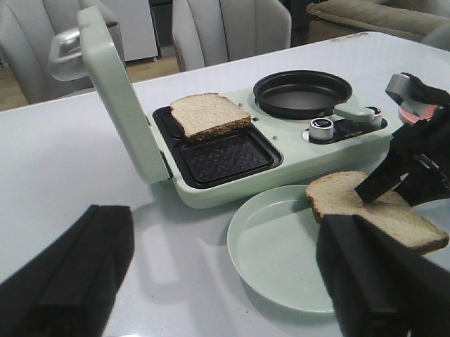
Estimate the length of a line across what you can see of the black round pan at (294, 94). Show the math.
Real size ≈ 15.8 cm
Opposite edges: (254, 94), (351, 94)
Apparent size = 351 - 254 = 97 px
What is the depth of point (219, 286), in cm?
37.0
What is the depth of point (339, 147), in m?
0.471
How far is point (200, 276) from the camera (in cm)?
38.1
